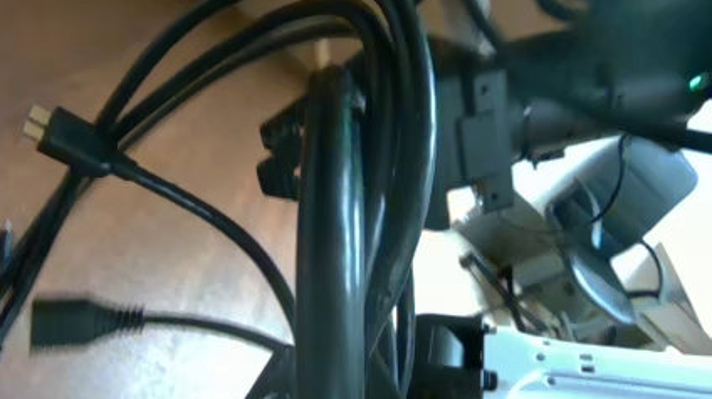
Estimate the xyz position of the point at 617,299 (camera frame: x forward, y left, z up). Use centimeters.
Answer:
(269.1, -126.1, -48.3)

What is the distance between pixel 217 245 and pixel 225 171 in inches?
3.98

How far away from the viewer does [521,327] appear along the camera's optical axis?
296.2 centimetres

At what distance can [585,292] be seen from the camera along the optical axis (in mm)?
2543

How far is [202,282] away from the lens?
1.550ft

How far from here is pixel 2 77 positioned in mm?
438

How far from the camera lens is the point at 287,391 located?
0.246 feet

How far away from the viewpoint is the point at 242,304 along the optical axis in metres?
0.493

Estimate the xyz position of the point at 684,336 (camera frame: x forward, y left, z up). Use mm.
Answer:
(2692, -1583, -660)

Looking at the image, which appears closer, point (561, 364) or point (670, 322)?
point (561, 364)

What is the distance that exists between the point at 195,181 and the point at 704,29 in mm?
435

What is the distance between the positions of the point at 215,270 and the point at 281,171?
293 mm

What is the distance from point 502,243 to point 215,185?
2732mm

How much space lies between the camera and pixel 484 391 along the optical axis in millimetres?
360

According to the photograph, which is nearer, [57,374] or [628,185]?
[57,374]

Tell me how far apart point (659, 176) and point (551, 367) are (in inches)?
100.47

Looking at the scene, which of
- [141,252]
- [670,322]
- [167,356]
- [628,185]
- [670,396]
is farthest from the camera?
[670,322]

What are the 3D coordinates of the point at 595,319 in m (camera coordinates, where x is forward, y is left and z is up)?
(2.858, -1.227, -0.616)

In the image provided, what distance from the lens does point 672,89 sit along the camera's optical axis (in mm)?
244

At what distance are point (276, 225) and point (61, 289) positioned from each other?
24.5 cm

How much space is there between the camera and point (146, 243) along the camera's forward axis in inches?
17.84

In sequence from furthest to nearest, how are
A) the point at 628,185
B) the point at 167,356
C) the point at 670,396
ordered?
the point at 628,185 → the point at 167,356 → the point at 670,396
